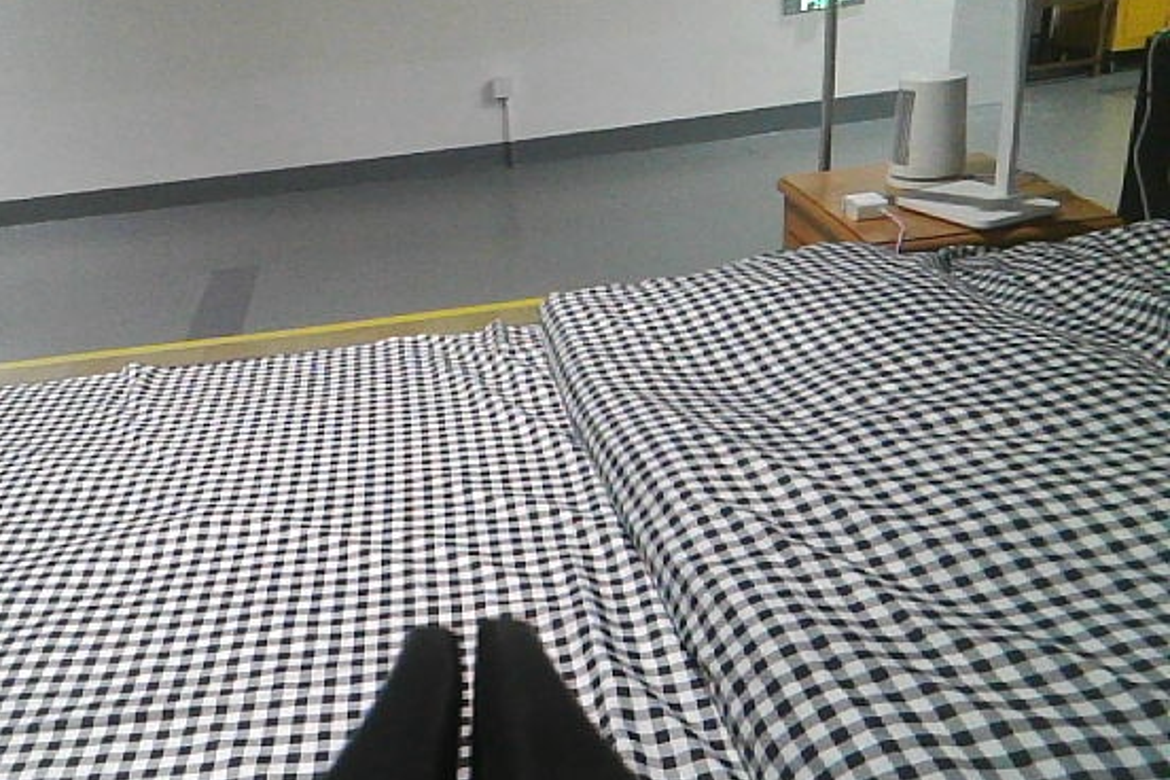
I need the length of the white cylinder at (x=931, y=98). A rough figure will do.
0.2 m.
